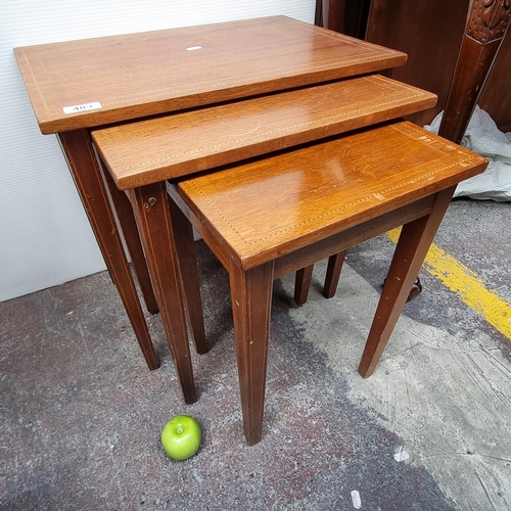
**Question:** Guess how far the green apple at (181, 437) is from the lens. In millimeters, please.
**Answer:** ~941mm.

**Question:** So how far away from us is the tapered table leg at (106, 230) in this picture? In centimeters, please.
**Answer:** ~88.3cm.

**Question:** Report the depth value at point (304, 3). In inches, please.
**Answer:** ~48.0in.

